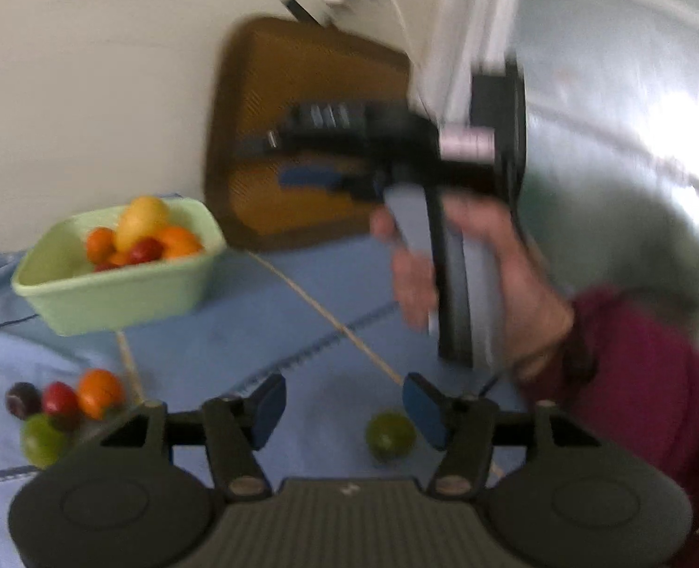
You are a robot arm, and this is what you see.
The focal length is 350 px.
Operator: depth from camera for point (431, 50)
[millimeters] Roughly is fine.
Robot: around 548 mm
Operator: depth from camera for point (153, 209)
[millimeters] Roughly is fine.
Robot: around 279 mm
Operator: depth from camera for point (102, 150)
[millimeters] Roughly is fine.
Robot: around 292 mm
